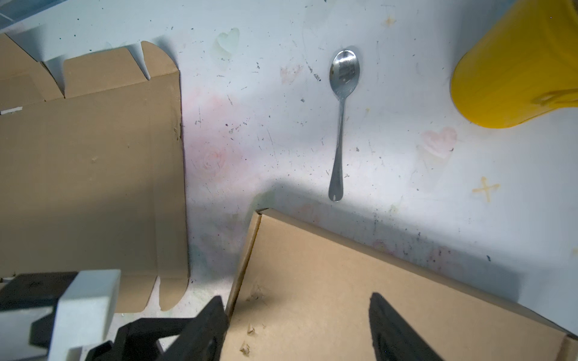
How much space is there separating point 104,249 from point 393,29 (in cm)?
48.7

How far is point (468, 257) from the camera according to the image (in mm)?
222

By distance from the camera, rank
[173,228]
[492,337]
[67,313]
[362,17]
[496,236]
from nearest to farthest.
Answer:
[67,313] < [492,337] < [496,236] < [362,17] < [173,228]

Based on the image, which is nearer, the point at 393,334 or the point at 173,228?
the point at 393,334

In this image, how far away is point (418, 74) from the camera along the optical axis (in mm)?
237

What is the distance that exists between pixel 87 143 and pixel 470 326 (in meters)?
0.530

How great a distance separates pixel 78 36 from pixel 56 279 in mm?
421

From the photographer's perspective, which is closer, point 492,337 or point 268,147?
point 492,337

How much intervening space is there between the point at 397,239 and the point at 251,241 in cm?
16.5

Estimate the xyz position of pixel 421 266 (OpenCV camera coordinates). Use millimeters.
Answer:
(143, 82, 230)

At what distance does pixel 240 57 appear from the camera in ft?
0.918

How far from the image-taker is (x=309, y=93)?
260 mm

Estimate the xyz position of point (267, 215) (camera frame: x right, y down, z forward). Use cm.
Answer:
(-2.7, 2.6, 20.9)

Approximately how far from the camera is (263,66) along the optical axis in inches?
10.76

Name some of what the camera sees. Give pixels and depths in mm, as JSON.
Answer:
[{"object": "flat unfolded cardboard sheet", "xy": [87, 172], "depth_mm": 318}, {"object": "metal spoon", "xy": [340, 124], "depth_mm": 250}, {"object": "yellow bucket", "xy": [516, 68], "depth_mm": 157}]

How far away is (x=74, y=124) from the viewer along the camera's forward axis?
1.070ft

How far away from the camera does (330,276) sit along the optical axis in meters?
0.195

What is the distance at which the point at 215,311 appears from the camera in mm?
84
